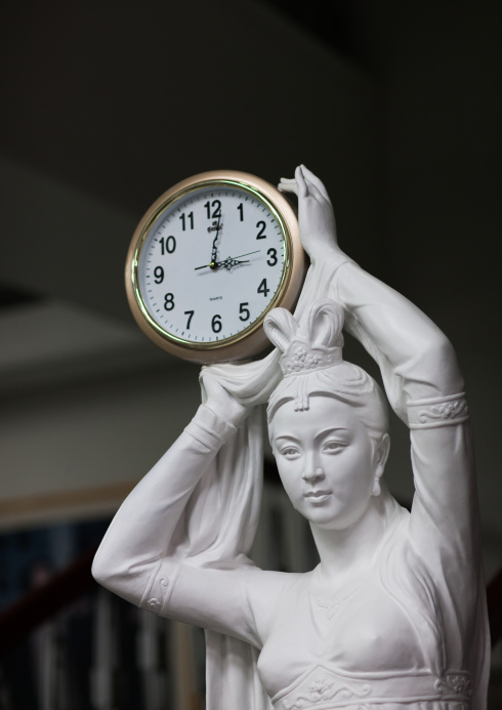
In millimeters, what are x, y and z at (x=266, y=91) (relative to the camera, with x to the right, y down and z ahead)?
(88, -1465, 6547)

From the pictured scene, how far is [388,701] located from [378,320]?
870 millimetres

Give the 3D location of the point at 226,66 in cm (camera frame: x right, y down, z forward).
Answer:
(-13, -156, 634)

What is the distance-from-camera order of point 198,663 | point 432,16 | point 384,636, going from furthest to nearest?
point 432,16
point 198,663
point 384,636

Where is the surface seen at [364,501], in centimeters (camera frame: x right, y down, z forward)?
(27, 35, 282)

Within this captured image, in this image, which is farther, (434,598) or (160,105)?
(160,105)

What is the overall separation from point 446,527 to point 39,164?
11.5 feet

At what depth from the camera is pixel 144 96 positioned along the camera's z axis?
5982 millimetres

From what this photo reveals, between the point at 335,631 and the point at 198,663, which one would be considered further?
the point at 198,663

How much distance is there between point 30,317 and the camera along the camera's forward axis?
7943mm

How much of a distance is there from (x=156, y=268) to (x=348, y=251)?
12.0ft

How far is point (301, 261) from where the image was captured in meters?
3.01

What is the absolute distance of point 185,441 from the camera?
119 inches

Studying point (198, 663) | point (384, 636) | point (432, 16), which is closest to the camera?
point (384, 636)

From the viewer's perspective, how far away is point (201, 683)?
5.70 meters

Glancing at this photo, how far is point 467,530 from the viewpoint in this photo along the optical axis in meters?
2.72

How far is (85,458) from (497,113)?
3.24 m

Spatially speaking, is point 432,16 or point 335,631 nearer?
point 335,631

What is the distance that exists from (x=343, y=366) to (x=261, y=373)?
23 centimetres

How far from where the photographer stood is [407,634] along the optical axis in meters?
2.65

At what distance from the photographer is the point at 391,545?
2805 mm

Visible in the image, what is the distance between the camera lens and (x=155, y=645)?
465cm

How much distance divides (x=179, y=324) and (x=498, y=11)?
449cm
